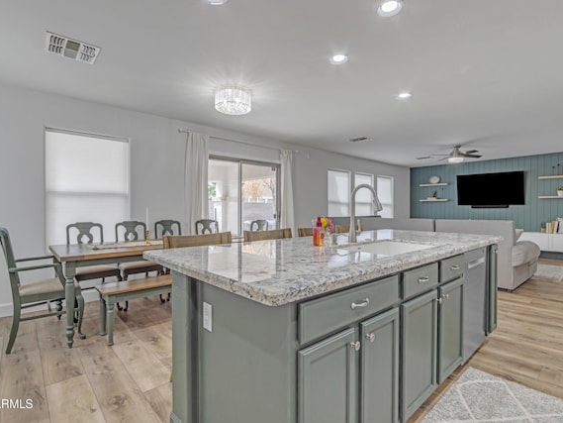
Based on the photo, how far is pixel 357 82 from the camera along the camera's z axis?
10.6ft

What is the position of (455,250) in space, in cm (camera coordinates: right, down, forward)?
(112, 25, 198)

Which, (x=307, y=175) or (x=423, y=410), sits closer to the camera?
(x=423, y=410)

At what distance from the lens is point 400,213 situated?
9469 mm

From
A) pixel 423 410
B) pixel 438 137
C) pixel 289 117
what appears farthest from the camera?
pixel 438 137

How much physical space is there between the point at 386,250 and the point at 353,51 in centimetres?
168

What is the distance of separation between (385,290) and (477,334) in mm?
1599

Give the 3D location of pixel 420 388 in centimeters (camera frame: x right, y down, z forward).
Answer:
(78, 100, 172)

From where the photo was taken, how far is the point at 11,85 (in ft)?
10.8

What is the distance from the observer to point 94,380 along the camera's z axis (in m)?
2.09

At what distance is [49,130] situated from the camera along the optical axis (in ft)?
11.9

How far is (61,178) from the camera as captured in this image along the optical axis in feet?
12.2

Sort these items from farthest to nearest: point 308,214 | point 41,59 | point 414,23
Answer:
1. point 308,214
2. point 41,59
3. point 414,23

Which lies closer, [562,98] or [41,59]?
[41,59]

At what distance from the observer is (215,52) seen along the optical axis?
2.59 m

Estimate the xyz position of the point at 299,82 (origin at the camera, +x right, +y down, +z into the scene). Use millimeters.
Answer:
(187, -1356, 3217)

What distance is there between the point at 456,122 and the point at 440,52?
2482 mm

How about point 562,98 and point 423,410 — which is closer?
point 423,410

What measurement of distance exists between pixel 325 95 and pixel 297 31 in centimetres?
138

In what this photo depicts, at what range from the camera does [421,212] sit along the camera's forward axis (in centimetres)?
971

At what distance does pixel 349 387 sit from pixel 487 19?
2.52 meters

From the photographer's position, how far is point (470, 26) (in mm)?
2213

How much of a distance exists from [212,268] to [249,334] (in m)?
0.31
